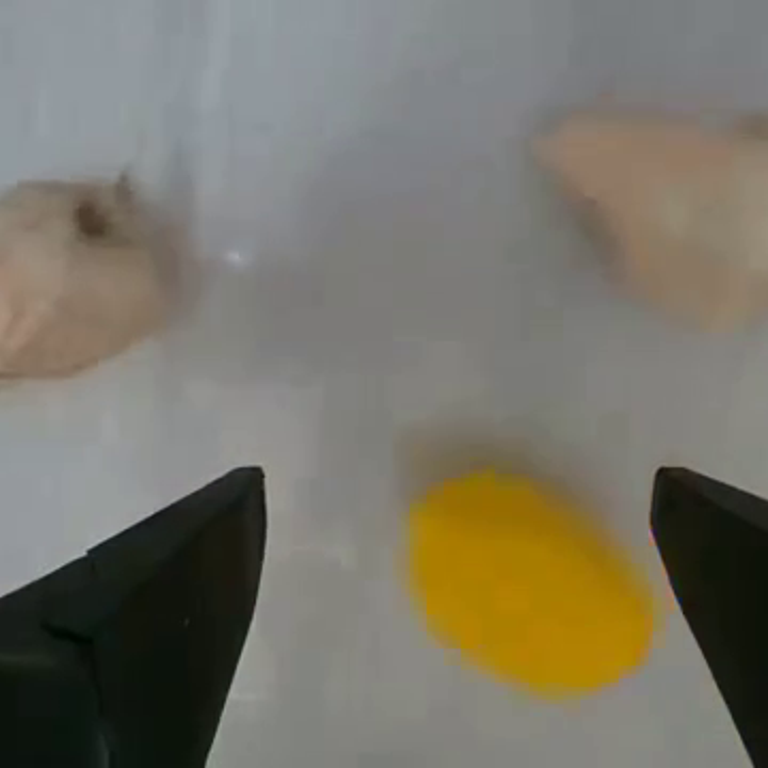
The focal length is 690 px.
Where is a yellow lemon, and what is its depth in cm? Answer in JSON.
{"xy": [532, 594], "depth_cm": 16.0}
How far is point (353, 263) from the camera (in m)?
0.181
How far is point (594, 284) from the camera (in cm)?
18.6
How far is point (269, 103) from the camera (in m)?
0.171
